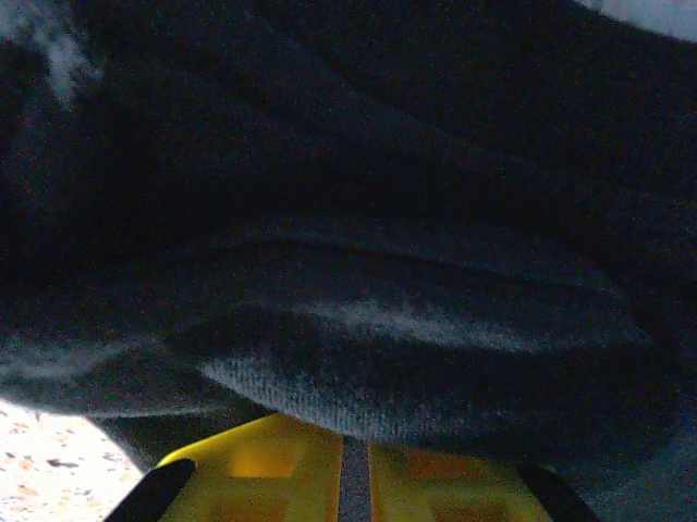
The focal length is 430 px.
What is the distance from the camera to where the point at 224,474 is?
60 millimetres

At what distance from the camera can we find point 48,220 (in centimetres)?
6.9

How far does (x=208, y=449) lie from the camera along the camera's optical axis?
0.066 meters

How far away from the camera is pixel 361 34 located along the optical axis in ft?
0.202

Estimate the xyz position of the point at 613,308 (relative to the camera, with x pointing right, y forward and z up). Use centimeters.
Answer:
(4.7, 7.4, -0.8)

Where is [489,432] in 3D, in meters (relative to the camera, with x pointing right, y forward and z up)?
(0.023, 0.068, -0.028)

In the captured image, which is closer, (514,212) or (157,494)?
(157,494)

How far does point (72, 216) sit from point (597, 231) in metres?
0.091

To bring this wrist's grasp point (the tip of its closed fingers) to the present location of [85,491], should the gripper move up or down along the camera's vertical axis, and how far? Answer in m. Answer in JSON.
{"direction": "down", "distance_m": 0.021}

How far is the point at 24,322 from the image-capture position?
6.7 cm

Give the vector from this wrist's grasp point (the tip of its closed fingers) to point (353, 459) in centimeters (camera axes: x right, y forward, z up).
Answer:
(0.0, 0.4, -1.1)

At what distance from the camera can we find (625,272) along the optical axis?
8.0 centimetres

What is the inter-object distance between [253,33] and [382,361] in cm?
5.2

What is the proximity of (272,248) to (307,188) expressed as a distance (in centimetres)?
1.1

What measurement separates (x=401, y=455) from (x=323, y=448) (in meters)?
0.012

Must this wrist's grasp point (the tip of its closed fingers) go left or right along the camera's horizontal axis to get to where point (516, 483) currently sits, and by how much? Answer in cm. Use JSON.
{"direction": "right", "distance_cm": 2.2}

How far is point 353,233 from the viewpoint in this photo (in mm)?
67

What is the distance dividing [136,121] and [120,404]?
5.1 cm

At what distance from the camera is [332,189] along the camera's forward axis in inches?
2.73

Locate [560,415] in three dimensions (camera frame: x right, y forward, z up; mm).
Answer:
(35, 70, -26)

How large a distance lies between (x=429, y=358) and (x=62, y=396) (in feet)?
0.218

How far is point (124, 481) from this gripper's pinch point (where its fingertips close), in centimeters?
5.9

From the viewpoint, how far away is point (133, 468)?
0.324ft
